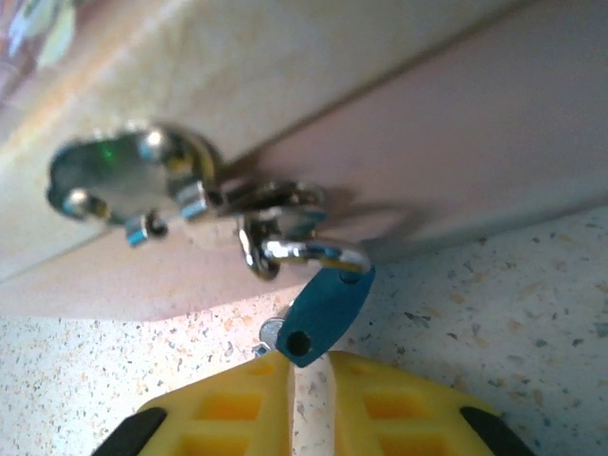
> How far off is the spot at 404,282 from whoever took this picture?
10 cm
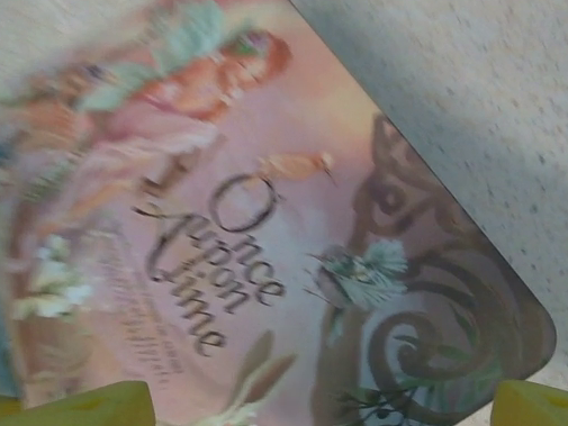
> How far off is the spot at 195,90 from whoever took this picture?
21 cm
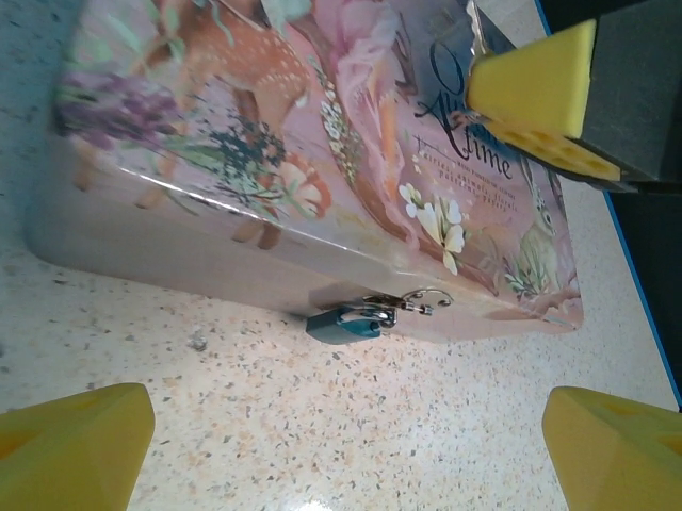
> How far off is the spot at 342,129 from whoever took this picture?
13 cm
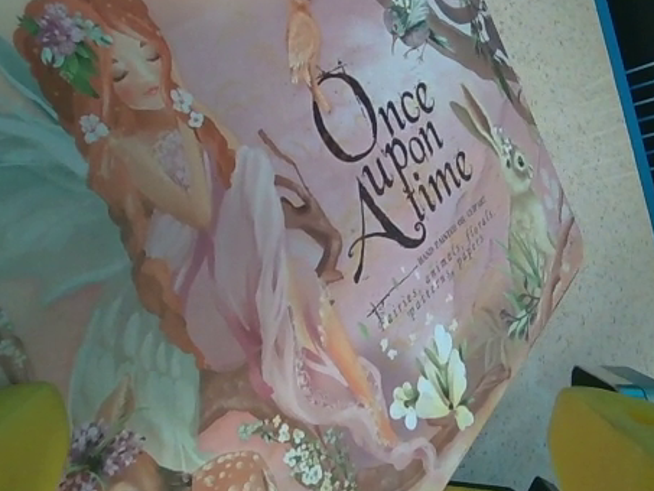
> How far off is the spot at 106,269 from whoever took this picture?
11 cm
